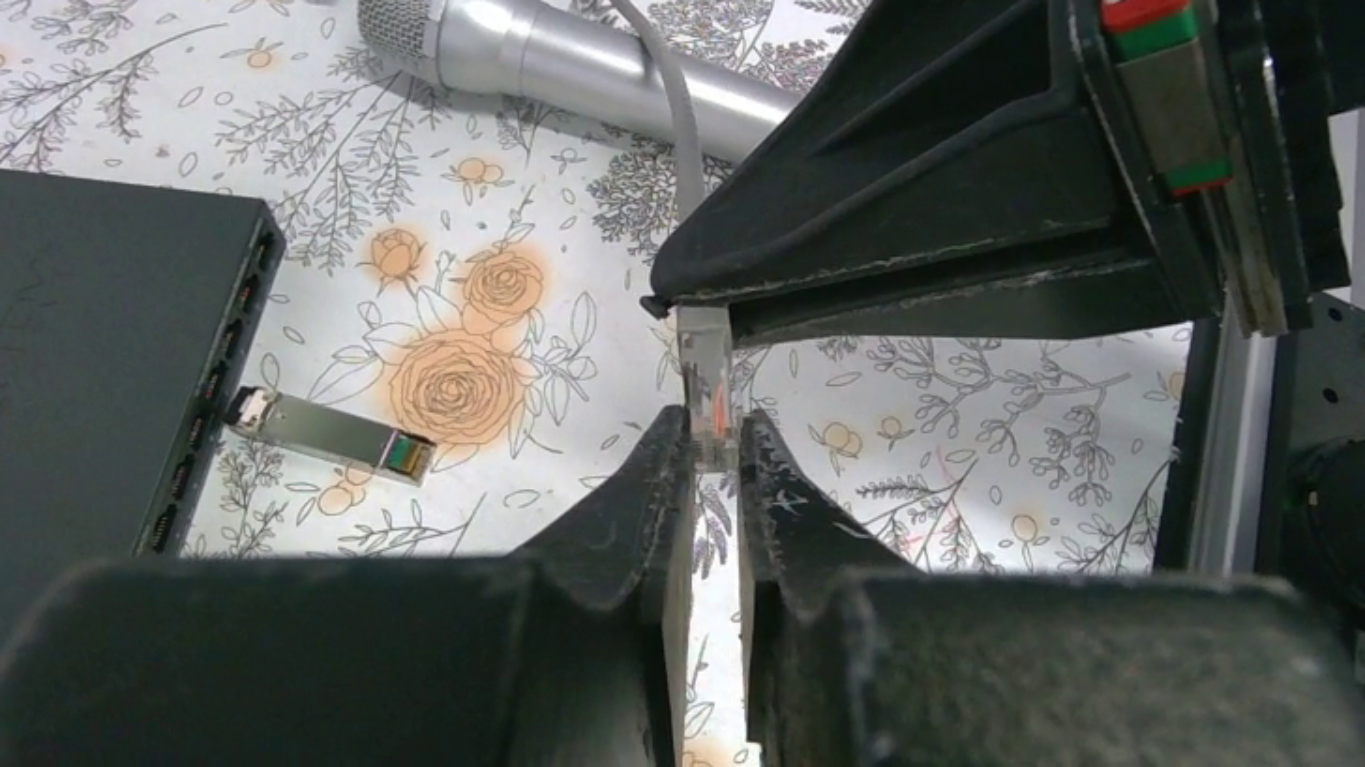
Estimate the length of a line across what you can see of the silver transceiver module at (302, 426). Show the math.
Actual size ≈ 6.0 cm
Edge pixels: (231, 406), (431, 464)
Size in the image = √((431 - 231)² + (464 - 406)²) = 208 px
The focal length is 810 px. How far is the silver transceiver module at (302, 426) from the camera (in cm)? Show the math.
Distance from the camera = focal length × actual size / size in the image = 810 × 6.0 / 208 = 23.4 cm
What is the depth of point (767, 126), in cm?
30.3
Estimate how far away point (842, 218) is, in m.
0.12
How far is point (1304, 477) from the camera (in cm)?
28.0
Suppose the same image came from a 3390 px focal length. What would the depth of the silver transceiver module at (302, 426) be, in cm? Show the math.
Distance from the camera = focal length × actual size / size in the image = 3390 × 6.0 / 208 = 97.8 cm
